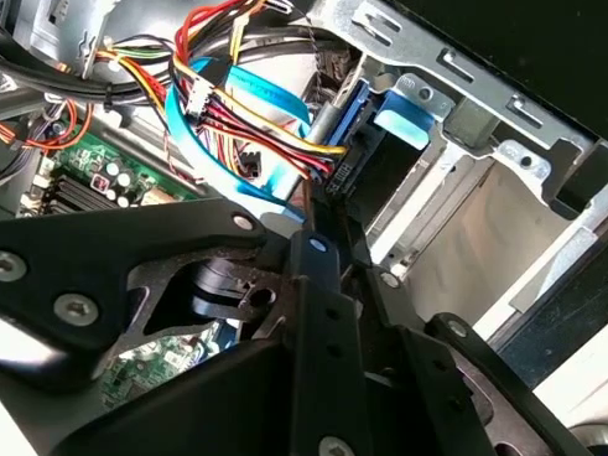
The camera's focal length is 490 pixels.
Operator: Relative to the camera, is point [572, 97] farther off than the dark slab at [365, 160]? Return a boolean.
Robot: False
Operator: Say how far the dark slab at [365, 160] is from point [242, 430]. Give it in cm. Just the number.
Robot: 10.5
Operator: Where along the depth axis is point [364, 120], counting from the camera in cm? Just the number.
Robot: 15.2
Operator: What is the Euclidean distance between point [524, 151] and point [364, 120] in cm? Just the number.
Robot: 4.7
